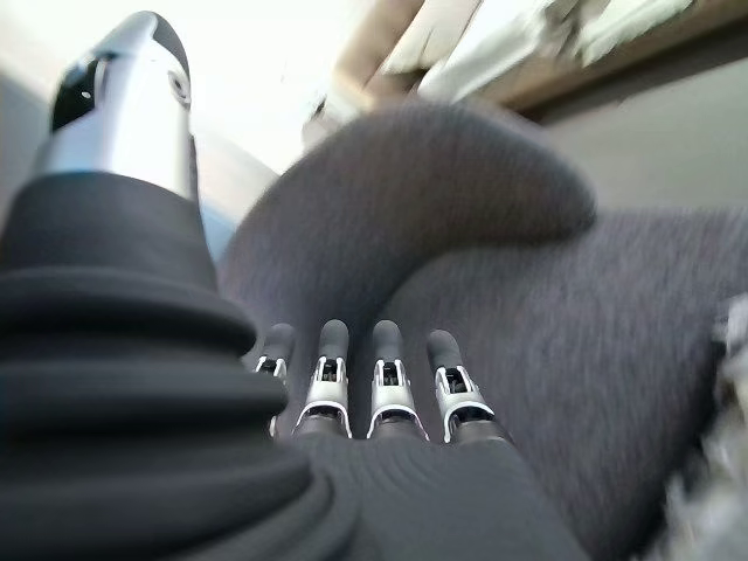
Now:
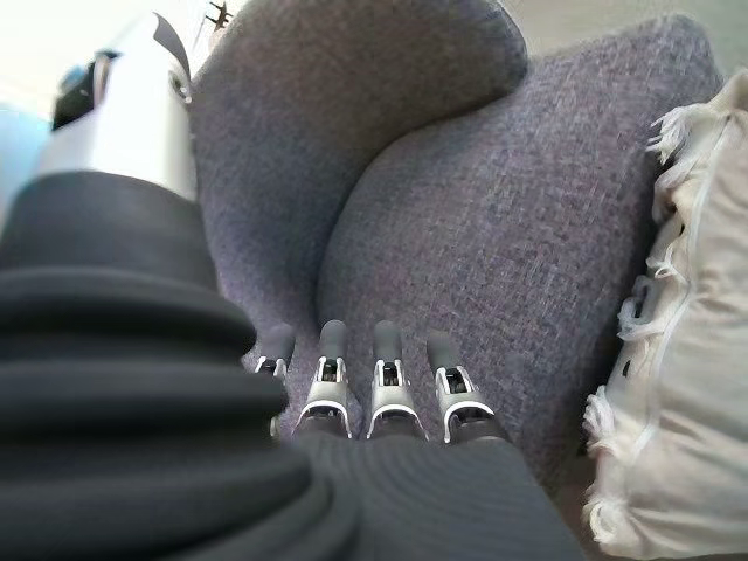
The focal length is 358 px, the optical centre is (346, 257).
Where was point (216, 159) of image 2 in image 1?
[288, 235]
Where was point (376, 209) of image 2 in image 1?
[426, 310]
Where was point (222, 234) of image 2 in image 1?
[277, 299]
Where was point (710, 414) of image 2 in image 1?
out of view
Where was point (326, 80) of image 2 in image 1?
[402, 188]
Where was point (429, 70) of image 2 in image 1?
[499, 201]
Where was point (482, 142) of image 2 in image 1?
[542, 277]
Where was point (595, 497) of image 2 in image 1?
out of view
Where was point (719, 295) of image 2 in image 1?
out of view
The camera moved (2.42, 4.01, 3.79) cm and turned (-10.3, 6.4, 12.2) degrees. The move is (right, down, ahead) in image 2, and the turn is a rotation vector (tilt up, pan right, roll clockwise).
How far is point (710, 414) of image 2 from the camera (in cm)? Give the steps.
In image 1: out of view, so can't triangulate
Depth ≈ 28.1 cm
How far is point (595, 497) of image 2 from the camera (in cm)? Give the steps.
In image 1: out of view, so can't triangulate
Depth ≈ 31.0 cm
